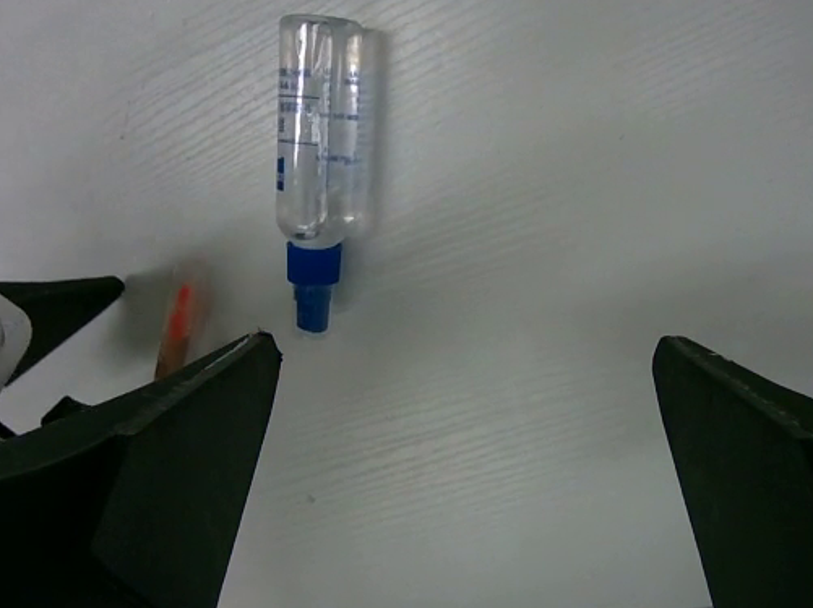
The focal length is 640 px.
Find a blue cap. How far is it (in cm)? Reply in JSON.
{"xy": [315, 266], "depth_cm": 26.2}
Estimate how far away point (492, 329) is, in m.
0.273
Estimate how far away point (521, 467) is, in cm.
28.3
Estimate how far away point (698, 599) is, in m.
0.275
